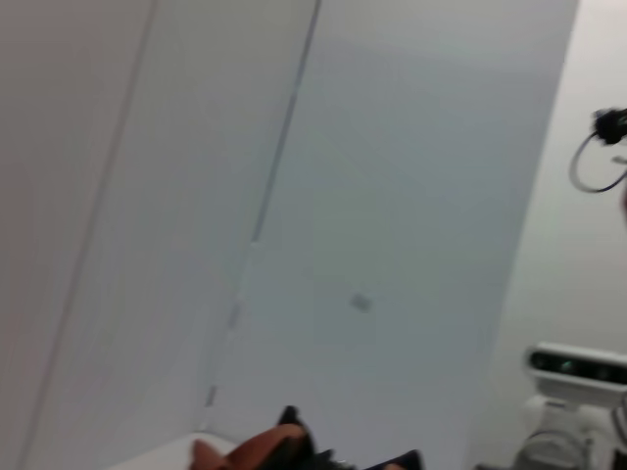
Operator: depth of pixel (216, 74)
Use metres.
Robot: Approximately 0.758 m
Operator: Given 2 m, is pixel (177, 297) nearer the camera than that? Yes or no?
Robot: Yes
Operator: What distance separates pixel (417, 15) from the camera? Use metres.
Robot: Approximately 0.950 m
